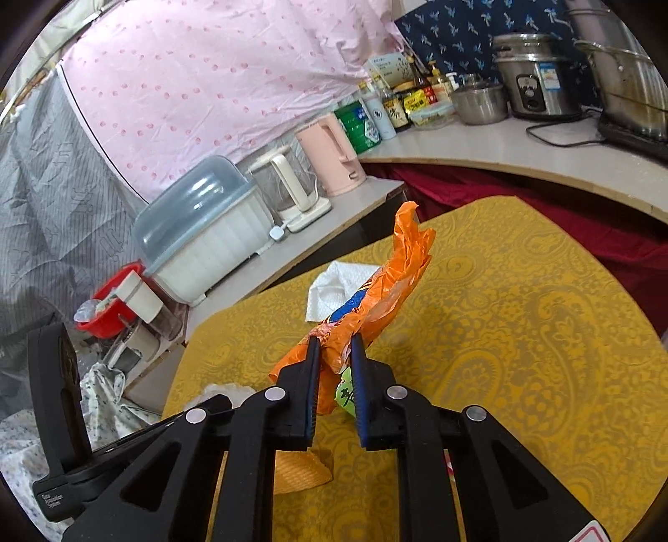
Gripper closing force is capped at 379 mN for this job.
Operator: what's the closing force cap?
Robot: 379 mN
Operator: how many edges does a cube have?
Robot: A cube has 12 edges.
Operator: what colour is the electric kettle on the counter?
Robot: light pink
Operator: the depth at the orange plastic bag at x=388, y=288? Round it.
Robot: approximately 14 centimetres
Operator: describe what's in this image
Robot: A robot gripper holds a crumpled wrapper above a patterned tablecloth, with kitchen counters holding a kettle, a mixer, bottles and pots behind it.
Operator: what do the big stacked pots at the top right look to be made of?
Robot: shiny metal, likely steel
